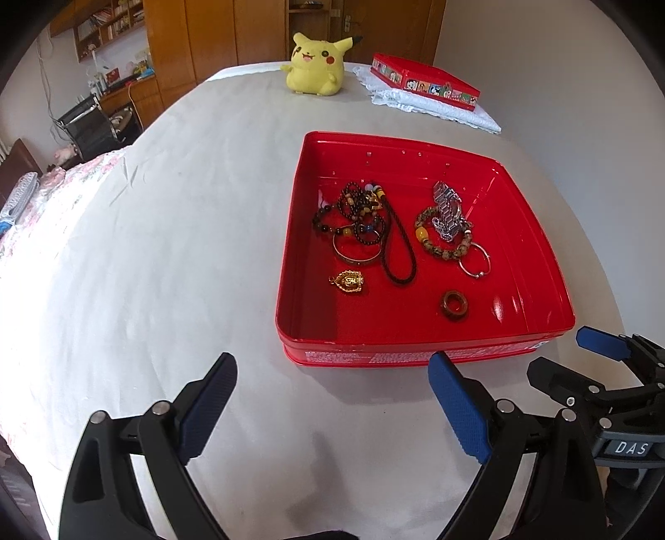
(1) From where the camera sits, does the point at [187, 325] lie nearer than the point at [355, 154]? Return a boolean.
Solution: true
(2) What distance is the point at [318, 384] from the camera at? Use a full sentence.
Solution: The depth of the point at [318, 384] is 184 millimetres.
(3) For the point at [306, 282] and the point at [224, 343], whose distance to the camera is larger? Use a full sentence.
Solution: Ranking the point at [306, 282] and the point at [224, 343] by depth, the farther comes out as the point at [306, 282].
(4) Depth-wise, how much farther is the point at [255, 93] than the point at [368, 264]? Use a full sentence.
Solution: The range offset of the point at [255, 93] beyond the point at [368, 264] is 228 millimetres.
(5) Please estimate how far the point at [368, 264] lies from the point at [224, 343]. Use a full sentence.
Solution: Taking depth into account, the point at [368, 264] and the point at [224, 343] are 148 millimetres apart.
(6) Any idea how far the point at [187, 325] is from the point at [355, 154]? Use a full sentence.
Solution: The point at [187, 325] and the point at [355, 154] sit about 252 millimetres from each other.
